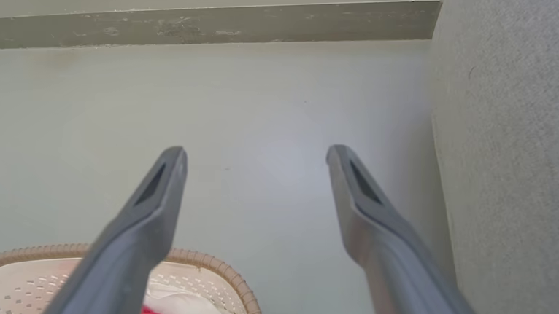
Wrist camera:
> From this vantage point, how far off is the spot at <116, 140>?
I'd say 0.527 meters.
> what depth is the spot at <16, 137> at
Approximately 0.545 meters.
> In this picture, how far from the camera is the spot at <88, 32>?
Somewhere near 0.618 meters.
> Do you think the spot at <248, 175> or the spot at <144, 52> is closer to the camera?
The spot at <248, 175> is closest.
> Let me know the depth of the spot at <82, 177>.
Close to 0.497 meters.
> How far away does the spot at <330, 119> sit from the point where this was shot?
It's about 0.517 meters away.
